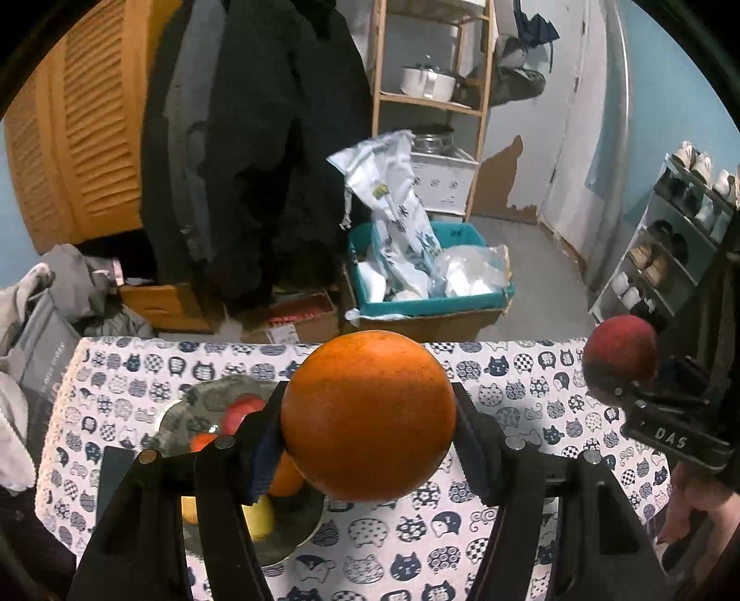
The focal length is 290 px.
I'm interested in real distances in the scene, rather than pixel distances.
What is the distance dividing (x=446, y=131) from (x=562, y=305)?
946 mm

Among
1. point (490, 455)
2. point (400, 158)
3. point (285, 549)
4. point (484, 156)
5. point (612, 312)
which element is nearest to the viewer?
point (490, 455)

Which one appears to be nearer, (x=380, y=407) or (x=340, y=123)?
(x=380, y=407)

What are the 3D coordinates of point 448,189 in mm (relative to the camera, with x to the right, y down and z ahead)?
(217, -330, 693)

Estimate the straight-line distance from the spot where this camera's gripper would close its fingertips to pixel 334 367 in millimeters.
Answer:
50

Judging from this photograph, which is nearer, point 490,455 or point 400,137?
point 490,455

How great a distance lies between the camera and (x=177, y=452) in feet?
0.95

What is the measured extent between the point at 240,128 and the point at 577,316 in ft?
4.68

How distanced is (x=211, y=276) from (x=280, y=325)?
22.1 cm

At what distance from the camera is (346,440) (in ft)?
0.25

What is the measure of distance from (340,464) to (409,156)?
62.5 centimetres

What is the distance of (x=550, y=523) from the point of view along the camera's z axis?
0.24 metres

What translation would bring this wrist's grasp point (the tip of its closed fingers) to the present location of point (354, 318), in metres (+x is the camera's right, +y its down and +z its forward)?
(-0.026, -0.022, 0.421)

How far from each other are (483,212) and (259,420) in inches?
73.17

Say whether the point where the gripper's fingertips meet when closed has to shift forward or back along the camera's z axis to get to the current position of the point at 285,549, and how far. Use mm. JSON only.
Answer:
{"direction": "forward", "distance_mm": 71}

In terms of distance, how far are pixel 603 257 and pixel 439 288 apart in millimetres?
1237

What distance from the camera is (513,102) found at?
3.585ft

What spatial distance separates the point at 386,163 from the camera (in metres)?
0.52

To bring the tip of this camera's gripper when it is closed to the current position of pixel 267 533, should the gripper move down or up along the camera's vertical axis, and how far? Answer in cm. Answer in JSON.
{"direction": "down", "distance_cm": 19.6}

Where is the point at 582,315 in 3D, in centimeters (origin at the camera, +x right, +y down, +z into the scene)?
(102.6, 1.6, 107.7)

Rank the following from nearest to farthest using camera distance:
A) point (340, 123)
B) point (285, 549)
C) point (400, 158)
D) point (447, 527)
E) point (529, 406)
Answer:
point (285, 549) → point (447, 527) → point (529, 406) → point (340, 123) → point (400, 158)

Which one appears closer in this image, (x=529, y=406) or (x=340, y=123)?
(x=529, y=406)

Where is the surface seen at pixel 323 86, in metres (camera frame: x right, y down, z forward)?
(-0.084, -0.425, 0.406)

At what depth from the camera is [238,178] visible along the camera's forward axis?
0.40 meters

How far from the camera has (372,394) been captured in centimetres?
8.0

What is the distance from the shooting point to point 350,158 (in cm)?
43.6

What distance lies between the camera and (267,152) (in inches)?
16.19
